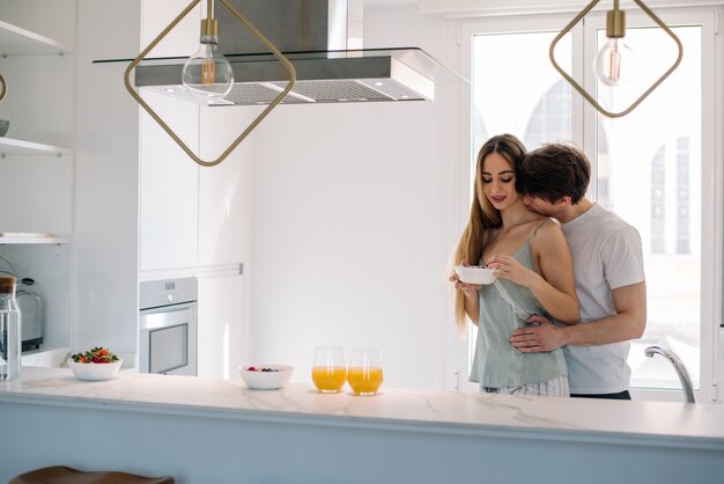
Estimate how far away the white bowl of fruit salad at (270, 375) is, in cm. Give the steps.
Edges: (240, 373), (292, 373)
Real span ≈ 14.6 cm
Span in pixels = 292 − 240 = 52 px
Focal length ≈ 880 px
Distance from the camera = focal length × real span ÷ span in pixels = 880 × 14.6 ÷ 52 = 247.1 cm
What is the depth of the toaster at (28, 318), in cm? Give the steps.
Edges: (26, 277), (35, 349)
Real span ≈ 28.9 cm
Span in pixels = √((35 − 26)² + (349 − 277)²) = 73 px
Distance from the camera = focal length × real span ÷ span in pixels = 880 × 28.9 ÷ 73 = 348.4 cm
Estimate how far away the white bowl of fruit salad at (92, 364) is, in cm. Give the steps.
Edges: (67, 362), (122, 362)
Real span ≈ 16.6 cm
Span in pixels = 122 − 67 = 55 px
Distance from the camera = focal length × real span ÷ span in pixels = 880 × 16.6 ÷ 55 = 265.6 cm
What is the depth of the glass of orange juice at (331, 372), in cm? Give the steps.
Edges: (329, 345), (329, 392)
Real span ≈ 12.9 cm
Span in pixels = 392 − 345 = 47 px
Distance from the camera = focal length × real span ÷ span in pixels = 880 × 12.9 ÷ 47 = 241.5 cm
